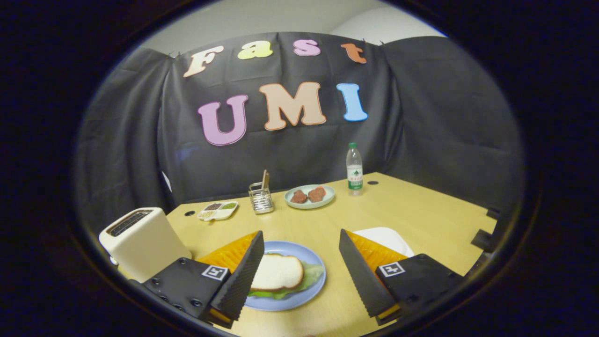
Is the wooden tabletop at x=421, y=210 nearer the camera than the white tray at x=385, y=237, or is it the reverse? the white tray
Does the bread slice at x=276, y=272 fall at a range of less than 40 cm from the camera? yes
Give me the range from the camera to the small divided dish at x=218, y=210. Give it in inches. 21.2 in
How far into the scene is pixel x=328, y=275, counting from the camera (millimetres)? 222 mm
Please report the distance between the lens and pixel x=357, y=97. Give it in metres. 0.924 m
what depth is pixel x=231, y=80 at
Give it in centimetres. 69.3 cm
